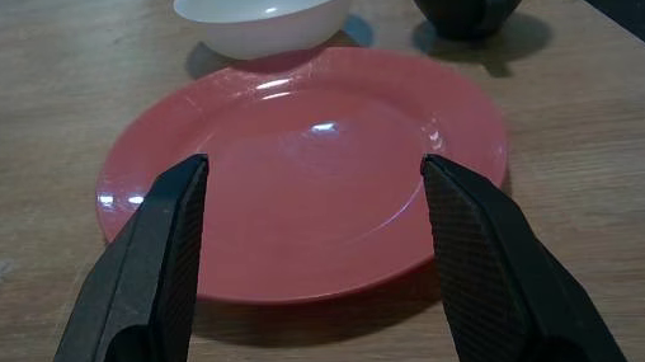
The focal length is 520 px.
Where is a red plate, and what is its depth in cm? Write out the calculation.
Pixel: (309, 168)
Edges: (98, 217), (506, 139)
Size in pixels = sqrt((506 - 98)**2 + (217 - 139)**2) = 415 px
True size ~ 20.3 cm
Depth = focal length * true size / size in pixels = 520 * 20.3 / 415 = 25.4 cm
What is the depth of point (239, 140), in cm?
31.4
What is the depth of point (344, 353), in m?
0.186
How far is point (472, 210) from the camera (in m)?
0.084
